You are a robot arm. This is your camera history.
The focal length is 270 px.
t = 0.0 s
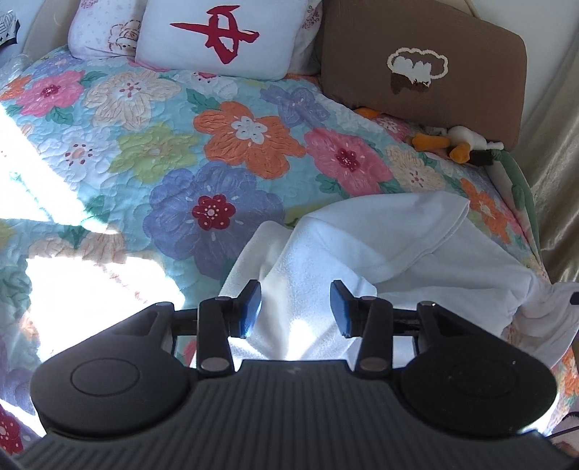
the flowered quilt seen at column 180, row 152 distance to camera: 33.1 centimeters
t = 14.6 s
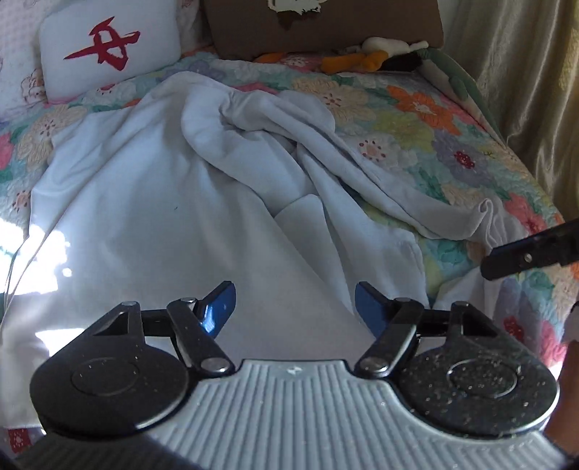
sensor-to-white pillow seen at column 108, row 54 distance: 36.9 centimeters
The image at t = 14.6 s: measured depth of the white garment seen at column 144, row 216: 27.0 centimeters
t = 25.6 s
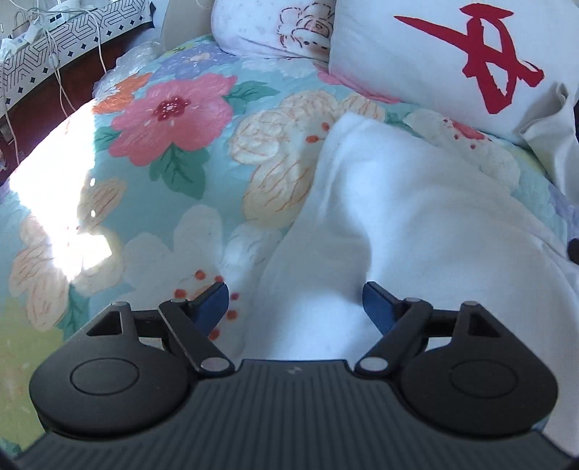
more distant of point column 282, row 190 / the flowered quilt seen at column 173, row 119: the flowered quilt seen at column 173, row 119
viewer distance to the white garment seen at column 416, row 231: 17.8 centimeters
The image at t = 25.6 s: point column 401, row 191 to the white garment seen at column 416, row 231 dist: 3.1 centimeters
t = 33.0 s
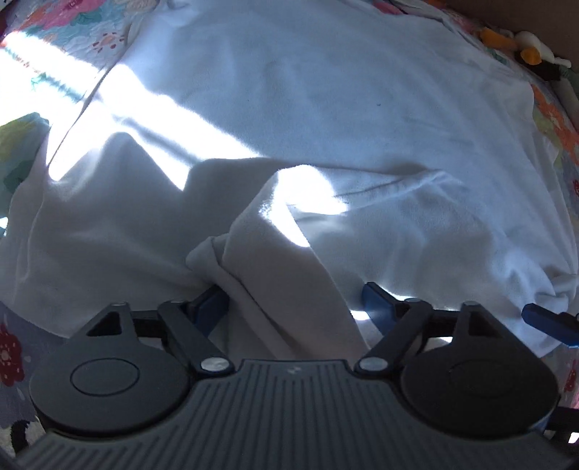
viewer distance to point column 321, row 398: 5.1 centimeters
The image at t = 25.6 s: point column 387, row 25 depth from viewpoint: 21.6 centimeters
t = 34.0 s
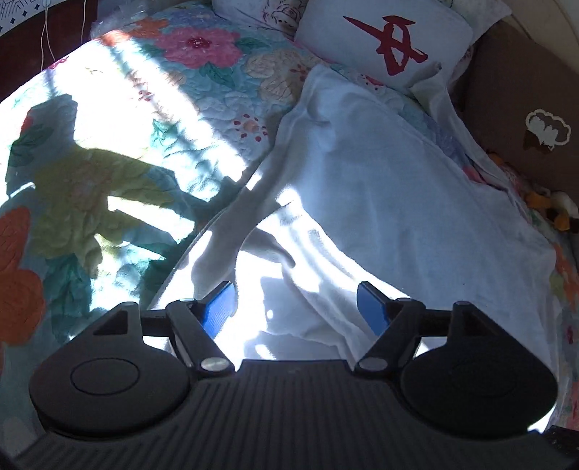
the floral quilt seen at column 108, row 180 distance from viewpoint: 20.5 centimeters
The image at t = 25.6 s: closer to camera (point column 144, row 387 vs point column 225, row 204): point column 144, row 387
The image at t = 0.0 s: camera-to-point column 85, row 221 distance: 22.3 centimeters
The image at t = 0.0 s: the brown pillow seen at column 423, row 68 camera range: 48.0 centimeters
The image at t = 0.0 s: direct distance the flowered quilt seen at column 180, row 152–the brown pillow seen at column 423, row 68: 52.9 centimeters
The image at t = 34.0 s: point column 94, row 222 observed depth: 18.3 centimeters
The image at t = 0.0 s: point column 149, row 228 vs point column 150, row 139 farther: point column 150, row 139
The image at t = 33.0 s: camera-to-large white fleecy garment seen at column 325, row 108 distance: 20.6 centimeters
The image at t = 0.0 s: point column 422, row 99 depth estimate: 52.8 centimeters
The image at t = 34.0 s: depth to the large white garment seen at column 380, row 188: 30.9 centimeters
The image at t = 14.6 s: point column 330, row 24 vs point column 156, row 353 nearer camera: point column 156, row 353
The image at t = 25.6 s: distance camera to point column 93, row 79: 60.1 centimeters
